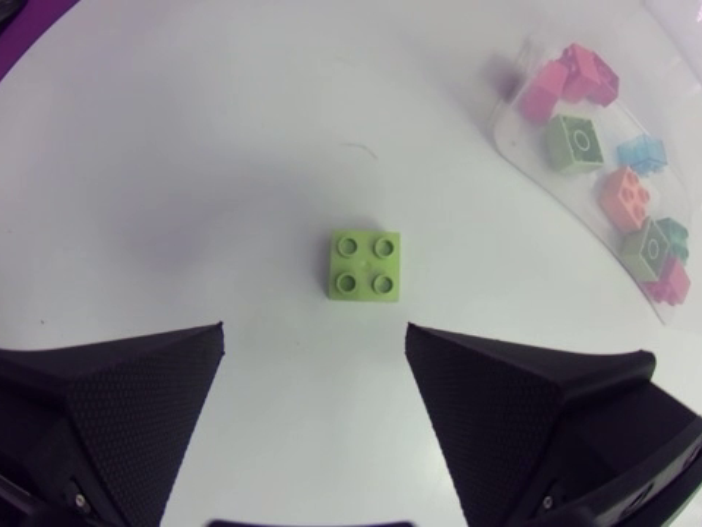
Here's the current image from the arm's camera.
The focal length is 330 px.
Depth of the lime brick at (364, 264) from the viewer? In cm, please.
14.7 cm
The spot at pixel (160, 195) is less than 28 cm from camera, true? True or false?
true
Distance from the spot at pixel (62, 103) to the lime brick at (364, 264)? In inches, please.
10.3 in
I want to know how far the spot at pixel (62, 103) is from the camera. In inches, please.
6.4 in
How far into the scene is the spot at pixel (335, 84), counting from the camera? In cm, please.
17.4 cm
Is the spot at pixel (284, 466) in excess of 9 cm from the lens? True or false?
true
